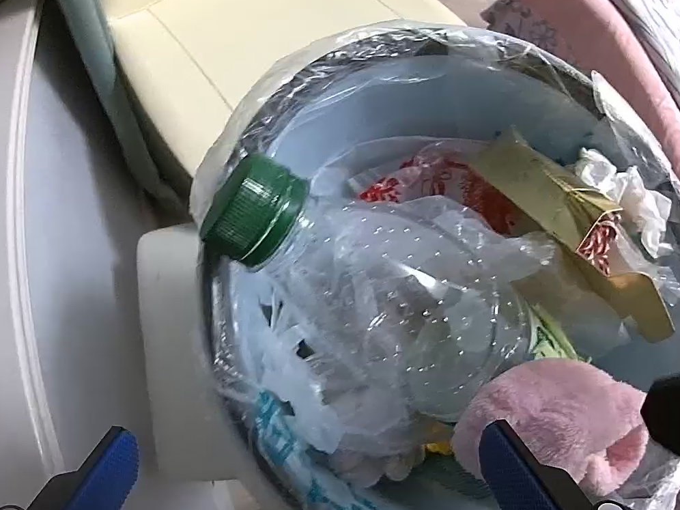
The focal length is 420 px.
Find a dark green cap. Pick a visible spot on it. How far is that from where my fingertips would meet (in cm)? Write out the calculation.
Where the fingertips would meet: at (306, 421), depth ≈ 13.1 cm
Dark green cap: at (256, 207), depth ≈ 10.6 cm
Ahead = object depth - fingertip depth = 10.6 - 13.1 = -2.5 cm
Right of the fingertips ≈ -1.3 cm
Down from the fingertips ≈ -6.2 cm
Distance = sqrt(ahead^2 + right^2 + down^2) = sqrt((-2.5)^2 + (-1.3)^2 + (-6.2)^2) = 6.8 cm
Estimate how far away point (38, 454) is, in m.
0.212
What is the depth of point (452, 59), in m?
0.161
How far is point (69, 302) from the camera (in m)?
0.357
